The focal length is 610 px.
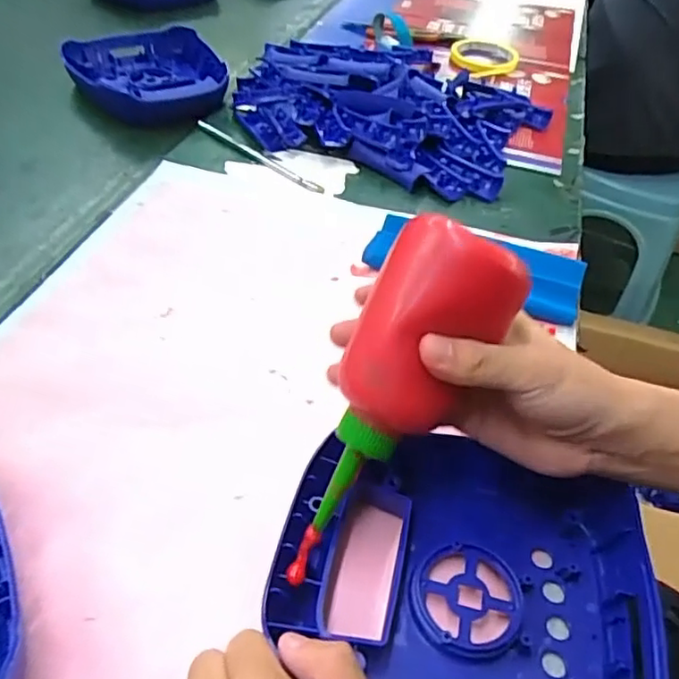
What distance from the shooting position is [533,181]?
0.633 metres

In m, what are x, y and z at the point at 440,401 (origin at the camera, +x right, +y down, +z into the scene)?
(0.046, 0.028, 0.278)

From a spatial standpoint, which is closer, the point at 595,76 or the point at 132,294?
the point at 132,294

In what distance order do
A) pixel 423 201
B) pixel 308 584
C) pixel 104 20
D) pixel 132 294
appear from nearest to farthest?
pixel 308 584 → pixel 132 294 → pixel 423 201 → pixel 104 20

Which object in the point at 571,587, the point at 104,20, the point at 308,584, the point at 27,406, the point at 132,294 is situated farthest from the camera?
the point at 104,20

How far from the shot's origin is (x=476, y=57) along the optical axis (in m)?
0.838

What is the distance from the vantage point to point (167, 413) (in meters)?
0.387

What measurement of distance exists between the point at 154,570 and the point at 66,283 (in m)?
0.247

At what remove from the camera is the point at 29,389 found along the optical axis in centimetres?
38.8

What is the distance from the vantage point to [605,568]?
0.327 meters

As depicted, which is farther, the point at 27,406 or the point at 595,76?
the point at 595,76

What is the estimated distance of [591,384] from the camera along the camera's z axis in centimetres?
28.6

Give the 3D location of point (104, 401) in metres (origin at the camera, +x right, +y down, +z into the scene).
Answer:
(-0.150, 0.040, 0.388)

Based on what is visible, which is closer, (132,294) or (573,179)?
(132,294)

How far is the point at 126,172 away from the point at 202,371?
11.30 inches

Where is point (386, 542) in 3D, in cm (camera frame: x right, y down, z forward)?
(2.6, 11.2, 33.4)

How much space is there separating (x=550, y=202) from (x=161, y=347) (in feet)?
1.349

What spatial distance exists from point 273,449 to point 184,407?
0.067m

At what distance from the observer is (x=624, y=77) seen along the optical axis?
46.49 inches

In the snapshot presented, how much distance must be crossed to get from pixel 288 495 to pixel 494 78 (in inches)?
25.85

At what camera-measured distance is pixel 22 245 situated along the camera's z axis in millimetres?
513

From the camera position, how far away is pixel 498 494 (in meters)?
0.357

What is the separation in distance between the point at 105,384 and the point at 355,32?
686 mm
